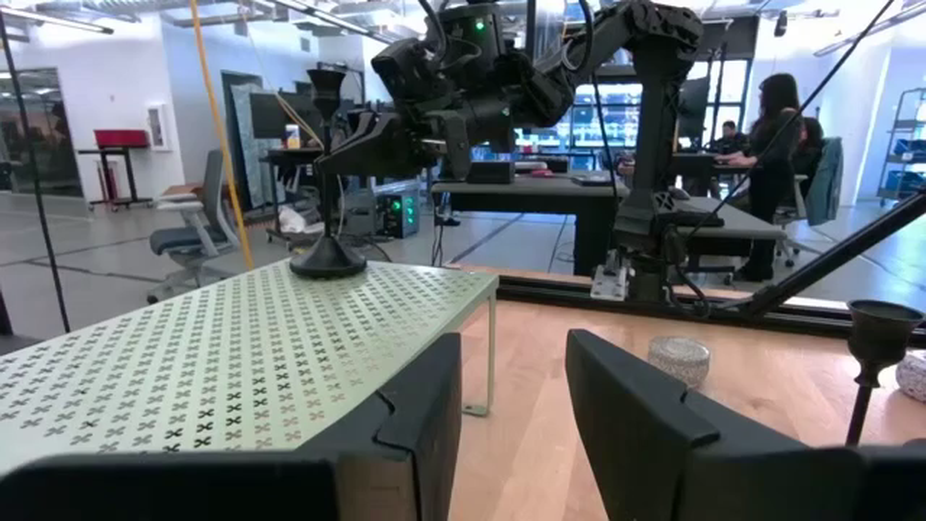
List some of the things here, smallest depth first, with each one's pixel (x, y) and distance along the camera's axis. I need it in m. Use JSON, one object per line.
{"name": "gray office chair", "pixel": [207, 235], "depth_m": 3.076}
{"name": "black computer monitor", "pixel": [269, 120], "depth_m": 4.344}
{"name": "red box", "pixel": [115, 138], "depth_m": 5.088}

